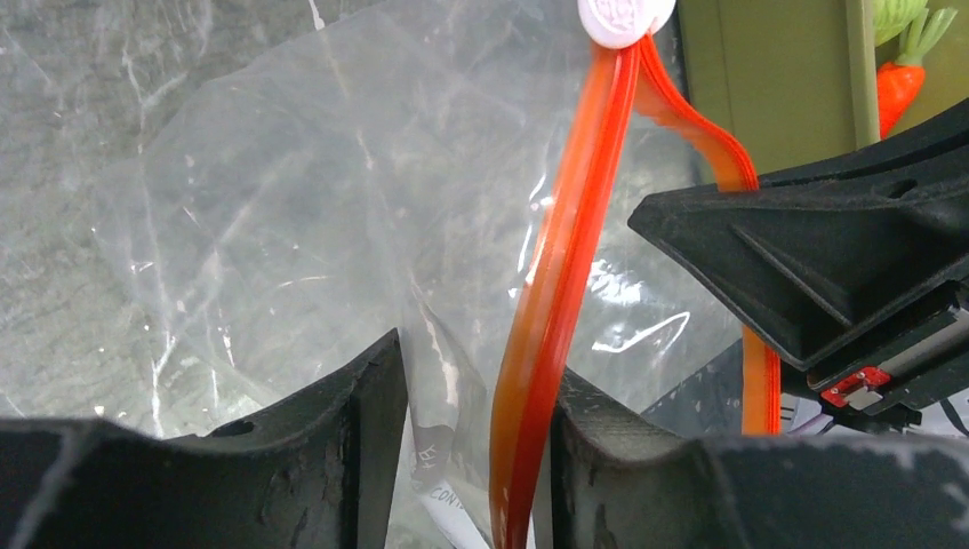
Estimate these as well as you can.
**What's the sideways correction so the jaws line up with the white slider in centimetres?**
right 3.3 cm

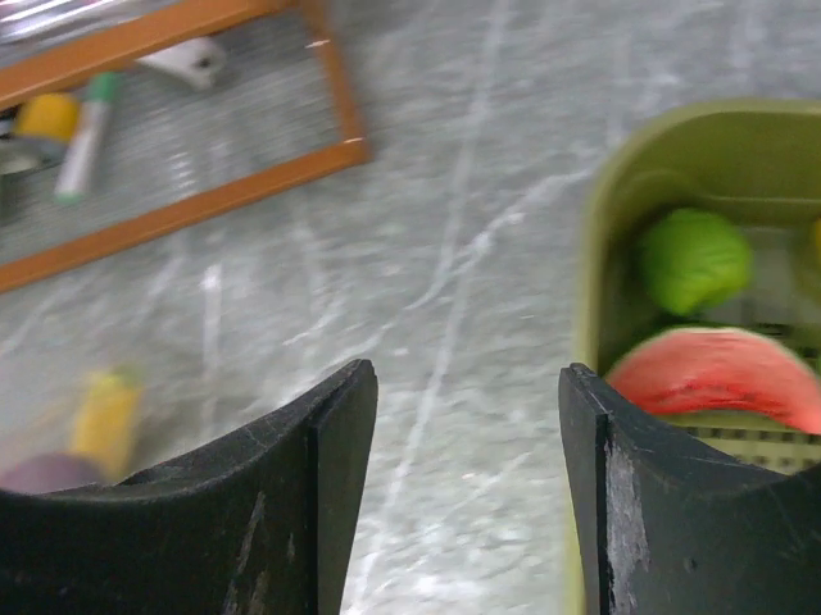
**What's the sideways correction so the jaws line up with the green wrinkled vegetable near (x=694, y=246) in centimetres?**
right 13.3 cm

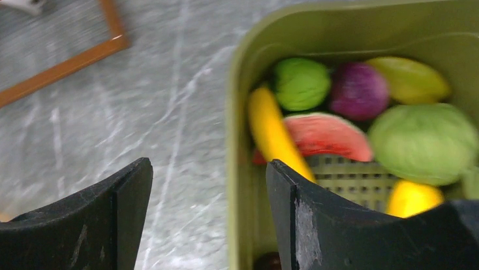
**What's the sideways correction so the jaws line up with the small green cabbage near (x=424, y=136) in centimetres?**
right 20.9 cm

